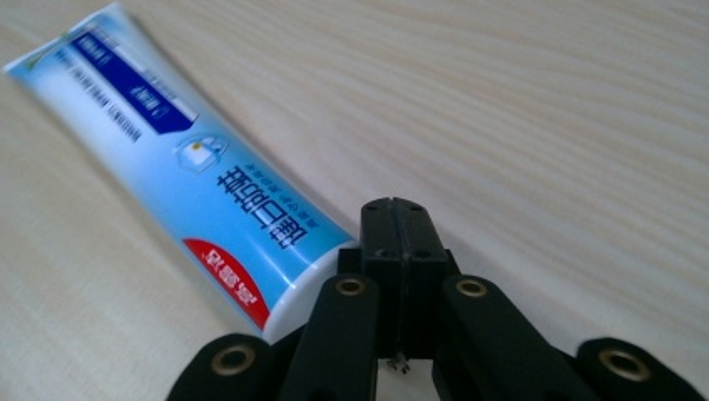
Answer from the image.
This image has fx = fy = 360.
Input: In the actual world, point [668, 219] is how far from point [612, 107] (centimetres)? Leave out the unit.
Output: 5.3
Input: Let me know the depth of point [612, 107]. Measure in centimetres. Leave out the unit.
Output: 15.7
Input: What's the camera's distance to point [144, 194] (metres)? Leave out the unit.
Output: 0.130
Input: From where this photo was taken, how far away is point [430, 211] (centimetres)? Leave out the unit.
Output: 13.7
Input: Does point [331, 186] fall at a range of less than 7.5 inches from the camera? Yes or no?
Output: yes
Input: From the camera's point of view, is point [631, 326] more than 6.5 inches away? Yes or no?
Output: no
